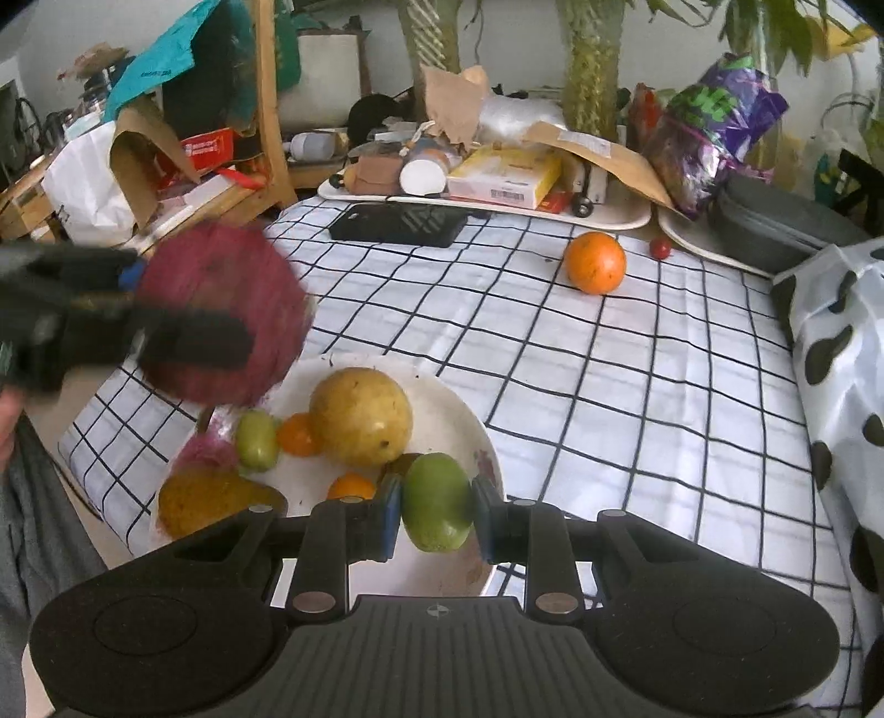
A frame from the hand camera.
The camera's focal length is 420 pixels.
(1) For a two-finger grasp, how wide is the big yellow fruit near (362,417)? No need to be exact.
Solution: Around 6 centimetres, I'd say.
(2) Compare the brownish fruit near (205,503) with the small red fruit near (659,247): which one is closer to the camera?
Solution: The nearer one is the brownish fruit.
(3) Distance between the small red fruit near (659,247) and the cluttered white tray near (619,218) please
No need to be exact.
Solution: Close to 7 centimetres.
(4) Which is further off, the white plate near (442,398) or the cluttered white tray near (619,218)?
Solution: Looks like the cluttered white tray.
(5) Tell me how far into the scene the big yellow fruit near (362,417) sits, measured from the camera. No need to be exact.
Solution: Looks like 20 centimetres.
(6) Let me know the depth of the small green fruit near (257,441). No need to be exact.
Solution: The small green fruit near (257,441) sits about 23 centimetres away.
